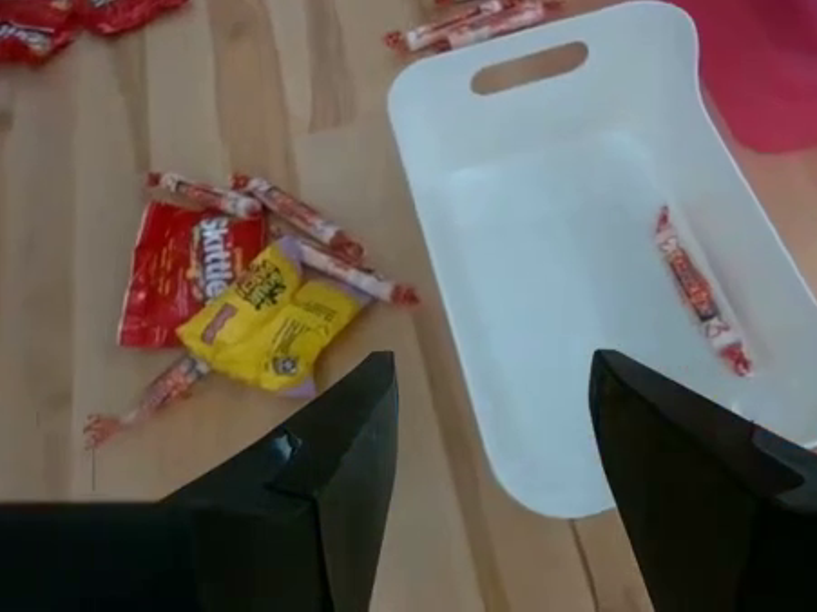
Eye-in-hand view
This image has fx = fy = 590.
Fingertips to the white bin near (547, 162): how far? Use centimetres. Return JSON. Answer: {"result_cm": 23.1}
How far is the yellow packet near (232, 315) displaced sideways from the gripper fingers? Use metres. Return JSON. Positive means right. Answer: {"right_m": -0.115}
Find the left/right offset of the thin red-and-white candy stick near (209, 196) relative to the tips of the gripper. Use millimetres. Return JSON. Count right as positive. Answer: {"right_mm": -145}
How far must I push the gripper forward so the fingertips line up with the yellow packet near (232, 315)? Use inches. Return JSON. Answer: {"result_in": 6.2}
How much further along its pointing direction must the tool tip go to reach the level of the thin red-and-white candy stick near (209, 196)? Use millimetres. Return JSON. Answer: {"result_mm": 222}
